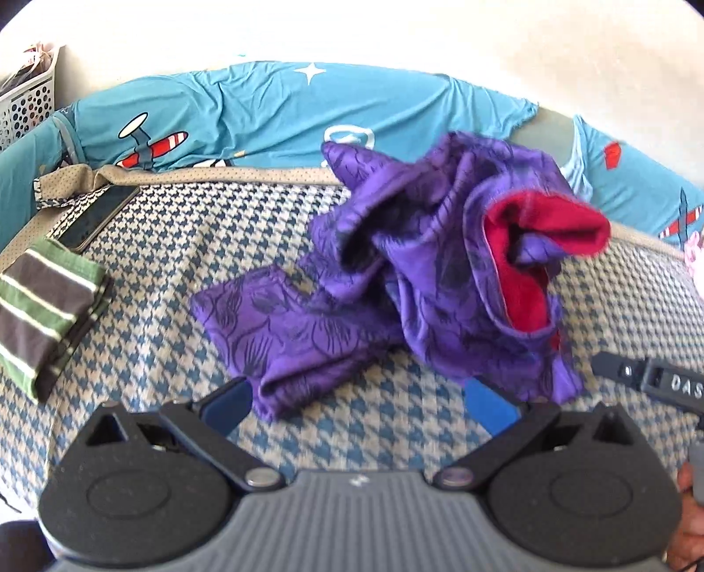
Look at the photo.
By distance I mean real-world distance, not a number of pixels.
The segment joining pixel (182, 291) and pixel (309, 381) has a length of 179 millimetres.
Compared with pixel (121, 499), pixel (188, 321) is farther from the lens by 255 millimetres.
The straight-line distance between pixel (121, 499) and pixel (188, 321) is 285 millimetres.
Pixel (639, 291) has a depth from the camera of 387 millimetres.
